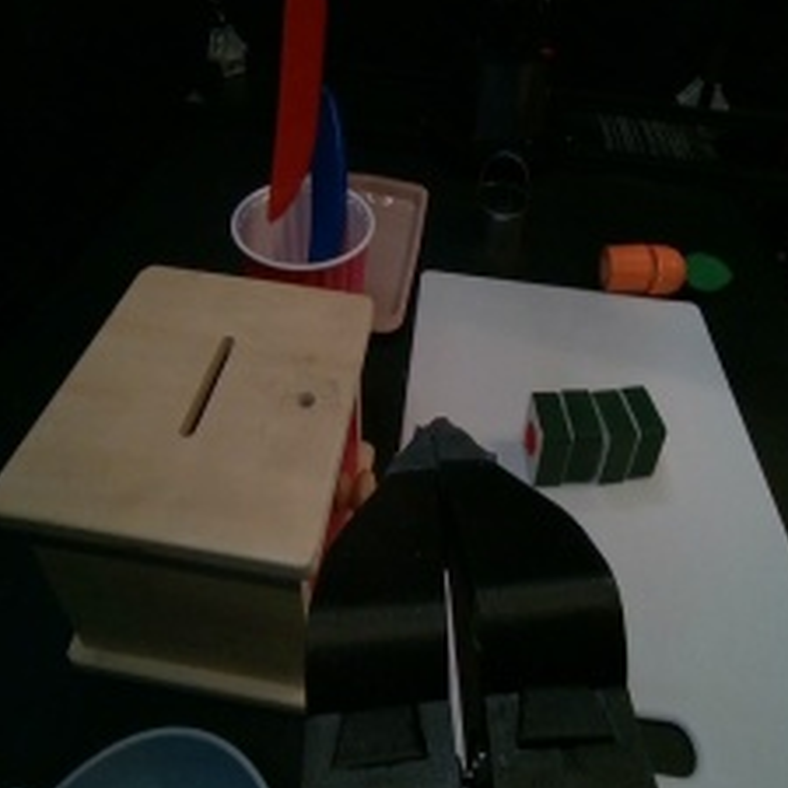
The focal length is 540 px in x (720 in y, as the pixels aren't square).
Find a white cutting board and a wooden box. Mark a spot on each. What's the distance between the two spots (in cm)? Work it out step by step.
White cutting board: pixel (691, 562), depth ≈ 36.7 cm
Wooden box: pixel (183, 443), depth ≈ 26.4 cm
Gap across the image ≈ 31.0 cm
Depth gap = 36.7 - 26.4 = 10.3 cm
Total distance = sqrt(gap across the image^2 + depth gap^2) = sqrt(31.0^2 + 10.3^2) = 32.7 cm
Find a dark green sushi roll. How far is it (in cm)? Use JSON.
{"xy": [597, 436], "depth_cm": 36.8}
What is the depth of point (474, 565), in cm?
8.5
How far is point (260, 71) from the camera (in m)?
0.831
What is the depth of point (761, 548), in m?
0.379
